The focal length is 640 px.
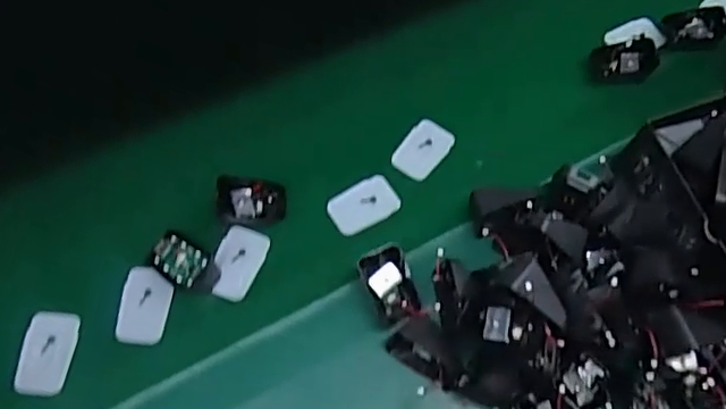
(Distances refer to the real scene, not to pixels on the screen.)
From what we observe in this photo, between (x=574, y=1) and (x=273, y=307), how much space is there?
674 millimetres

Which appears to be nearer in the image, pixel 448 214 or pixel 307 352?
pixel 307 352

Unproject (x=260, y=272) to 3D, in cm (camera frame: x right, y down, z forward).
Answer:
(-10.1, 6.7, 62.8)

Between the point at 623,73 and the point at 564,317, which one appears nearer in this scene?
the point at 564,317

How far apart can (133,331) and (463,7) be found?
2.249 feet

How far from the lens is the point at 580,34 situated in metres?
0.958

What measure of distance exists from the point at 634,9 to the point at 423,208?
0.521 m

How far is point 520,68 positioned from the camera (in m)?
0.982

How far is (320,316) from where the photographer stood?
23.54 inches

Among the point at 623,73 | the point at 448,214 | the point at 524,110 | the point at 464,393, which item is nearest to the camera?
the point at 464,393

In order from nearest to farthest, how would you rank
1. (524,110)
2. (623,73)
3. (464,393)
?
1. (464,393)
2. (623,73)
3. (524,110)

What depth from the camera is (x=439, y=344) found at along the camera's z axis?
57.2 centimetres

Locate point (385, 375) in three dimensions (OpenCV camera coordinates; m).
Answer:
(0.020, 0.155, 0.577)

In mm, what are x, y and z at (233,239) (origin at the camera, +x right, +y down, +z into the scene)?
(-128, 34, 629)

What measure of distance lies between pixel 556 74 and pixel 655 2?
0.167 meters

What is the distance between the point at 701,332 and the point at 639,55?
0.337 metres

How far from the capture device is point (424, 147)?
695 millimetres

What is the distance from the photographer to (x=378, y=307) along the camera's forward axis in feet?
1.952

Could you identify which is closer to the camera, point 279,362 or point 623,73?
point 279,362

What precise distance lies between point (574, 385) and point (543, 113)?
1.696 feet

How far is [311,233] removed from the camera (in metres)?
0.644

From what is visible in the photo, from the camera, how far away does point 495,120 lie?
0.983 m

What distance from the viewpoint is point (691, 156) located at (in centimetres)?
60.3
